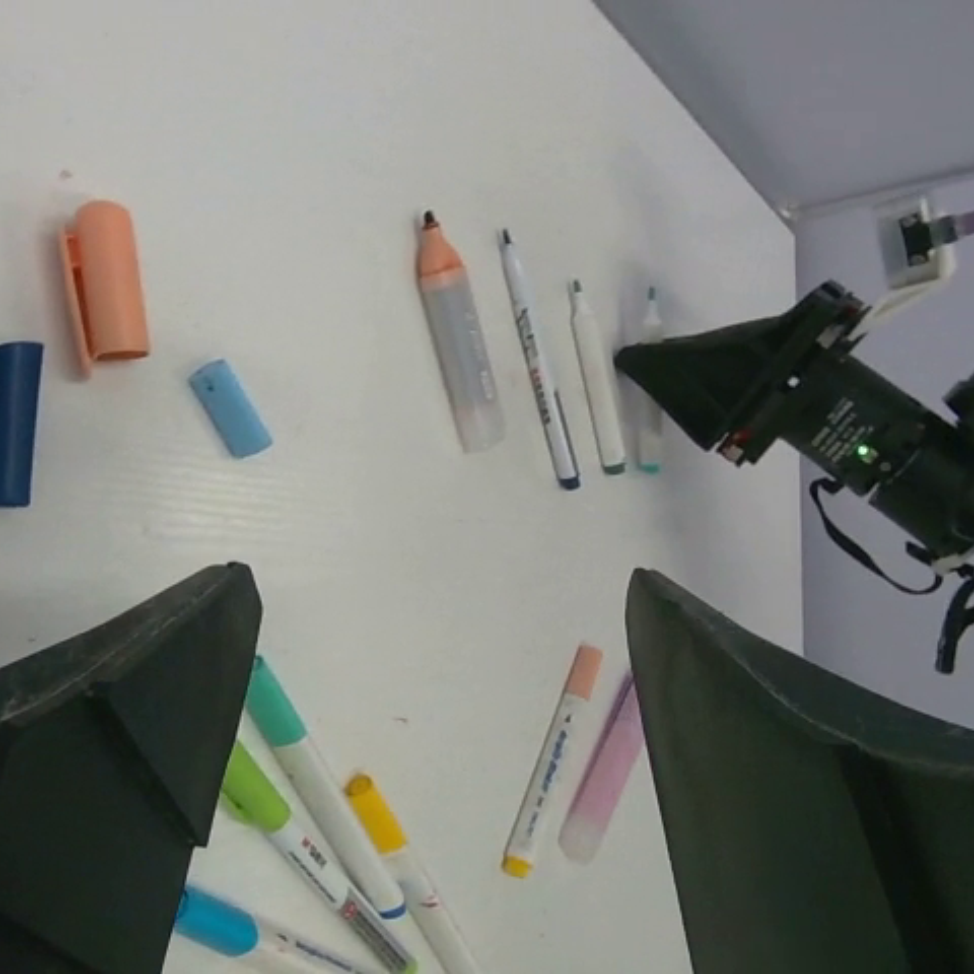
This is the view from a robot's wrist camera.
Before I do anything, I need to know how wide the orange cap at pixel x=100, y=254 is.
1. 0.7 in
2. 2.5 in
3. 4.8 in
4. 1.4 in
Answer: 1
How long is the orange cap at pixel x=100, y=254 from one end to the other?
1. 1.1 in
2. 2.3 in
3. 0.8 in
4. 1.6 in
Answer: 4
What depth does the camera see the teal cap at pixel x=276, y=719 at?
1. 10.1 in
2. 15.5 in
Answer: 1
